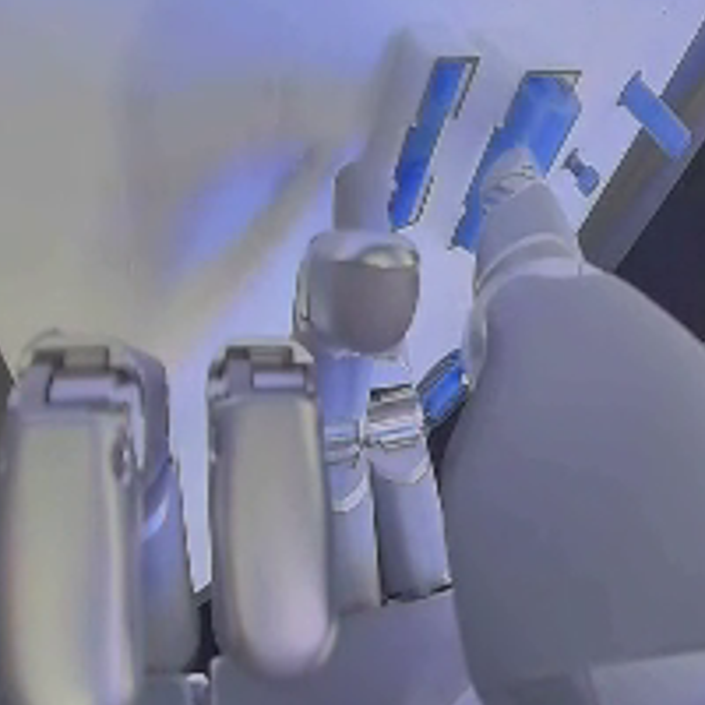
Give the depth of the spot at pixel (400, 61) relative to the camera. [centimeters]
Its depth is about 12 centimeters.

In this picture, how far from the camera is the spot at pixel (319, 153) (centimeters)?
Roughly 13 centimeters.

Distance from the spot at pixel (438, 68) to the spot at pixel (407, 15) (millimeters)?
I get 14 millimeters.

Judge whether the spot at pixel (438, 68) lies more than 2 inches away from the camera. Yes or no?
Yes.

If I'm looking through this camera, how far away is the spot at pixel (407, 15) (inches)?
4 inches from the camera.

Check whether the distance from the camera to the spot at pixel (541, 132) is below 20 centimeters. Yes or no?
Yes.

